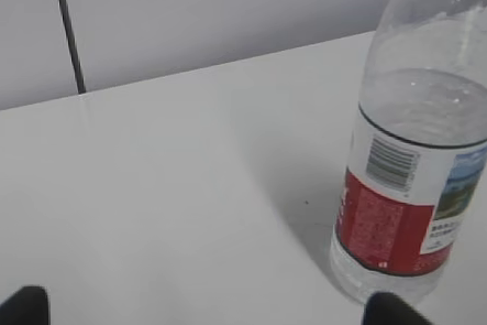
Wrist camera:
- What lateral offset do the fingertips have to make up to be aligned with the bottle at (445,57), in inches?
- Probably 4 inches to the right.
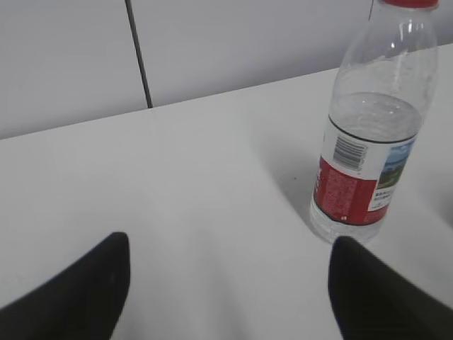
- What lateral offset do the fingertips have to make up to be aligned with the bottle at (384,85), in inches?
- Probably 4 inches to the right.
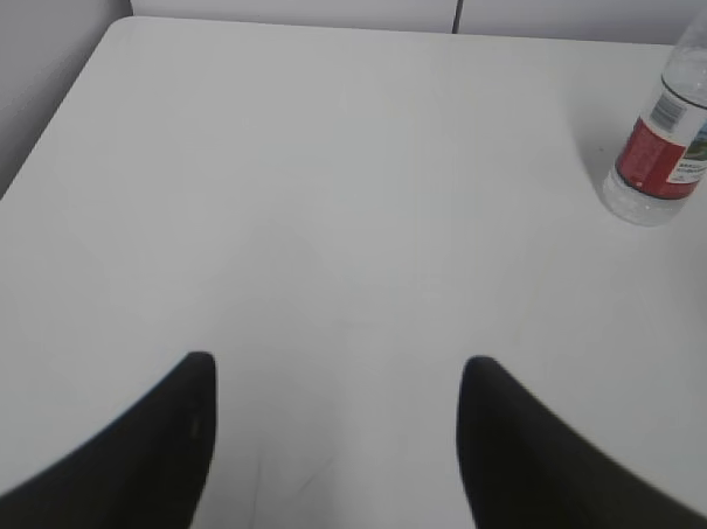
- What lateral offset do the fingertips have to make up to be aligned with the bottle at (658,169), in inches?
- Probably 8 inches to the right.
